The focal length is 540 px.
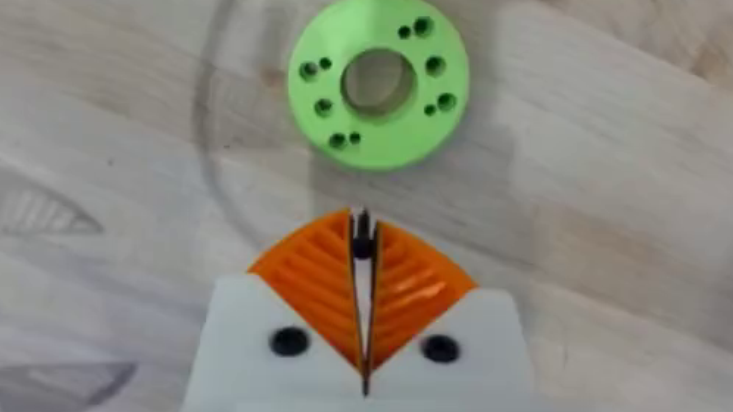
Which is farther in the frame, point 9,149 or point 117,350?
point 117,350

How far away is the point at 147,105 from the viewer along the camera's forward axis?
285mm

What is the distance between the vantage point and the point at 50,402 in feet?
1.191

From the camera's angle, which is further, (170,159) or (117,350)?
(117,350)

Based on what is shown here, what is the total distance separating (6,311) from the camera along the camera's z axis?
334 mm

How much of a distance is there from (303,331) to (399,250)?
4.5 cm

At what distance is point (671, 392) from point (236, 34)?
1.178ft

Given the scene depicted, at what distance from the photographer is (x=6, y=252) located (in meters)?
0.317

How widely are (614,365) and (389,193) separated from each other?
0.195 m

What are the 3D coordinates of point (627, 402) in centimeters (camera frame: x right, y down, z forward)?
(17.7, 13.4, 37.3)

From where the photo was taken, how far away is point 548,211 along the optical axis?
0.316 meters

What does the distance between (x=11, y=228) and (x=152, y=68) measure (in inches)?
5.30

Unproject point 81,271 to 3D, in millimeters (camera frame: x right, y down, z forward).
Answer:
(-174, 40, 323)

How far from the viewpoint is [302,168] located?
301 millimetres

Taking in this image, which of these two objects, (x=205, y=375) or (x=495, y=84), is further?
(x=495, y=84)

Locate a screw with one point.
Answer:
(364, 240)

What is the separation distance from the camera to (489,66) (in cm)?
28.2

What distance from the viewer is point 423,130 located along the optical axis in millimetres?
274
